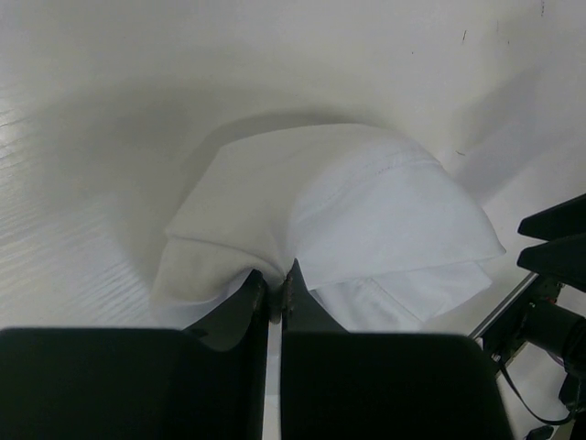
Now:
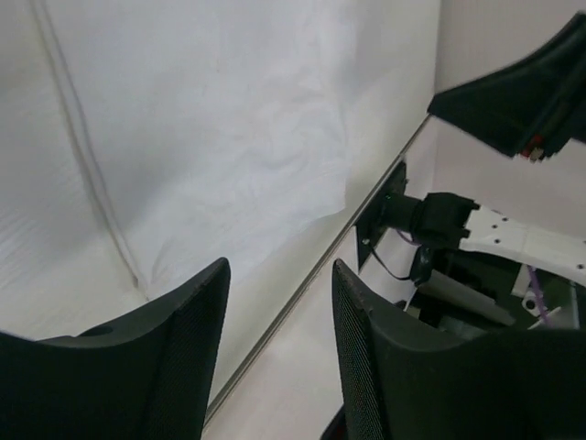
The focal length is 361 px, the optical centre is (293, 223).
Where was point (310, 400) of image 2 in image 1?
out of view
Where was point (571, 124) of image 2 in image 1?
moved
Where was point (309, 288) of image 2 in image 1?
hidden
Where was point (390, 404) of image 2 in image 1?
on the gripper
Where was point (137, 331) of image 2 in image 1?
on the gripper
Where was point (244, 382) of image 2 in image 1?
out of view
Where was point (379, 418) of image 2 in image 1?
on the gripper
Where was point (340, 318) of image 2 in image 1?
on the gripper
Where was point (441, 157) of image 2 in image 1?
out of view
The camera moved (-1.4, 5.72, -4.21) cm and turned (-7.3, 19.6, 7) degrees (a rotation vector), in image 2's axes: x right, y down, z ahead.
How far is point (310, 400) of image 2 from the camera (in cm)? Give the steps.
Match in image 1: out of view, so can't triangulate
Depth by eye ≈ 61.7 cm
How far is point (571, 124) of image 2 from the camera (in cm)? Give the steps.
Match in image 1: it moved, so can't triangulate
Depth by eye ≈ 25.8 cm
